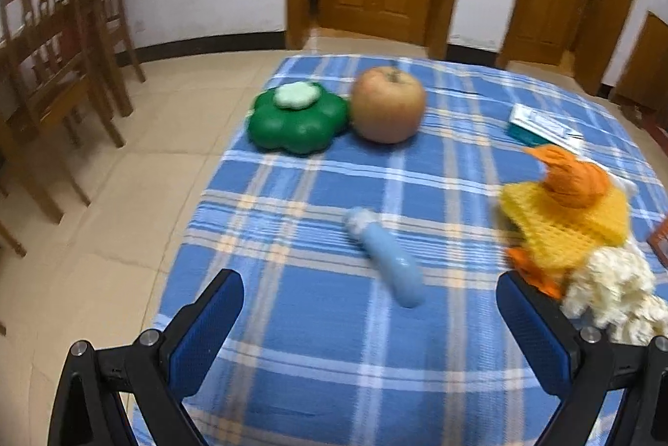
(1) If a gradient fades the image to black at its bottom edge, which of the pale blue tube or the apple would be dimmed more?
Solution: the pale blue tube
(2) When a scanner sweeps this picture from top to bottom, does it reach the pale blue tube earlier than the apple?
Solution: no
